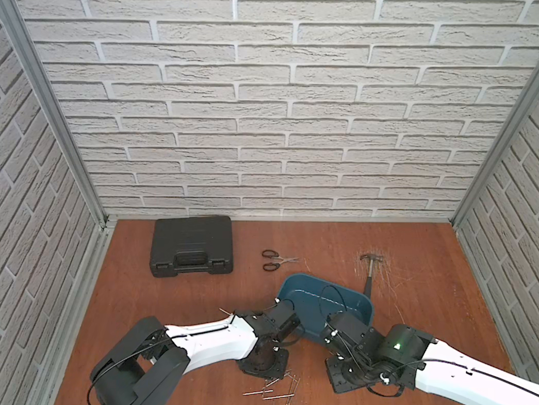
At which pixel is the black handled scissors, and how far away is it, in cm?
(270, 266), 111.1 cm
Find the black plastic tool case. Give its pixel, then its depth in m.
(181, 244), 1.105 m
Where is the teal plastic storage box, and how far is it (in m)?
(313, 300), 1.041 m
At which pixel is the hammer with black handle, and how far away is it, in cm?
(372, 259), 112.2 cm
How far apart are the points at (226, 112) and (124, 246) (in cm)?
51.1
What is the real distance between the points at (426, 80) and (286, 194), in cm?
48.8
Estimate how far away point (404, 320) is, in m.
1.00
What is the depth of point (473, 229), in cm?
120.0
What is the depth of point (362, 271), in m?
1.10
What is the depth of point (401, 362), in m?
0.52
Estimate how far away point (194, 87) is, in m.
0.93
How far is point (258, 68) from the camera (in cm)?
89.0
